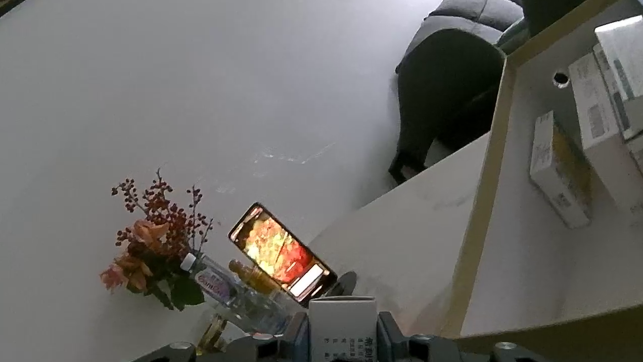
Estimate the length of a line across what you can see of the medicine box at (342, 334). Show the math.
Real size: about 2.3 cm
Endpoints: (342, 295), (343, 360)
Apparent size = sqrt((343 - 342)^2 + (360 - 295)^2) = 65 px
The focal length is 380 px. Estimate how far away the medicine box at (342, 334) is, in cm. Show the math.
Depth = focal length * real size / apparent size = 380 * 2.3 / 65 = 13.4 cm
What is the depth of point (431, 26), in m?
1.507
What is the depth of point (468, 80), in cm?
107.6
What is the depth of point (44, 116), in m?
0.690
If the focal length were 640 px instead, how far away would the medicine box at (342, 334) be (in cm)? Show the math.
Depth = focal length * real size / apparent size = 640 * 2.3 / 65 = 22.6 cm
